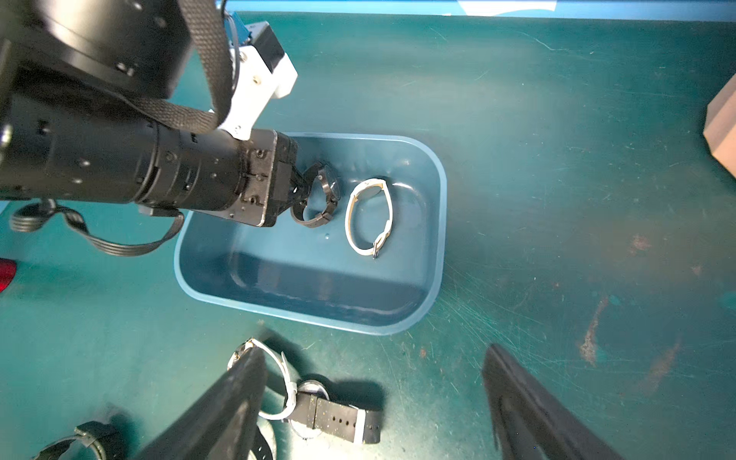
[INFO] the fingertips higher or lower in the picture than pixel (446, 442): Higher
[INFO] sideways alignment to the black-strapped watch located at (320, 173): Left by 50 millimeters
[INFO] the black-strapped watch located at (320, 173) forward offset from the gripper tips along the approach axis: 201 millimeters
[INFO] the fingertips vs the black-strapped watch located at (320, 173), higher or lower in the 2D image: Lower
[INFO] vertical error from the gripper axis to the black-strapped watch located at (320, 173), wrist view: Up by 10 millimeters
